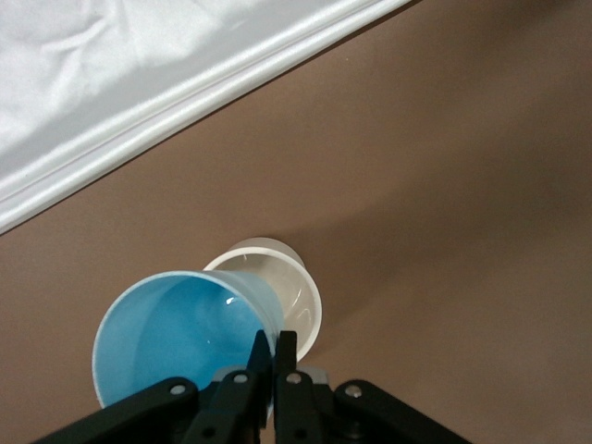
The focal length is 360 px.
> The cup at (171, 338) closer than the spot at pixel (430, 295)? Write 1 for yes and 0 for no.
1
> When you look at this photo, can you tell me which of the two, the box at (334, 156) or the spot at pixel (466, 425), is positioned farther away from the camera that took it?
The camera can't see the box from here.
